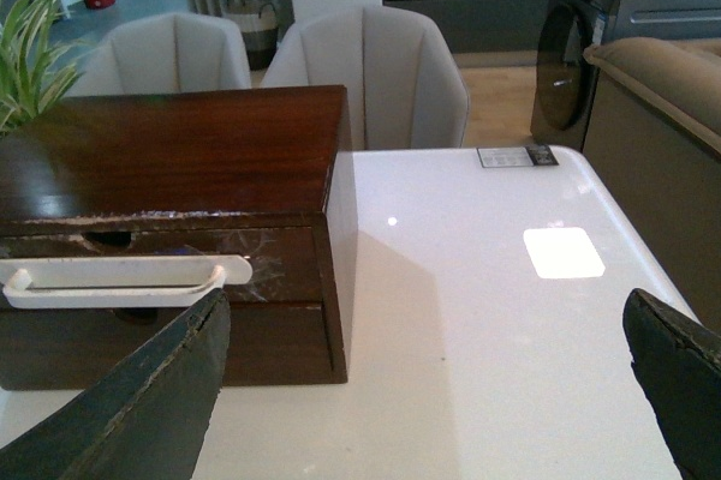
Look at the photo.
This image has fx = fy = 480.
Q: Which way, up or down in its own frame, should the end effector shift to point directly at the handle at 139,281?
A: down
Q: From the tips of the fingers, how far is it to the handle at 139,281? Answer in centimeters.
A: around 35.3 centimetres
